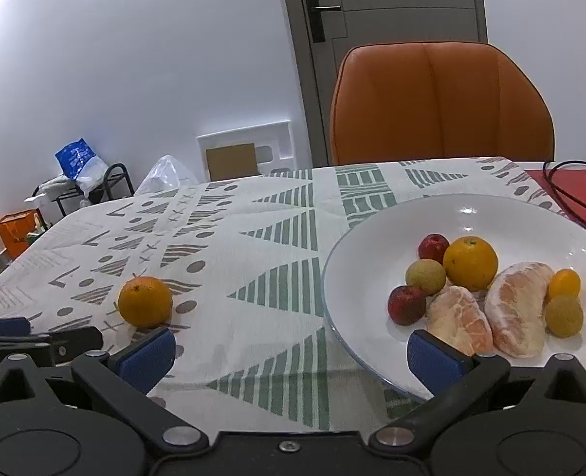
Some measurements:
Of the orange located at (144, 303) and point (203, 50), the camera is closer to the orange located at (144, 303).
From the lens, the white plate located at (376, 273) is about 0.246 m away.
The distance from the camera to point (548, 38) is 0.821 m.
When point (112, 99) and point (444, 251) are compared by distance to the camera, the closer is point (444, 251).
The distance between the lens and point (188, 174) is 1.653 m.
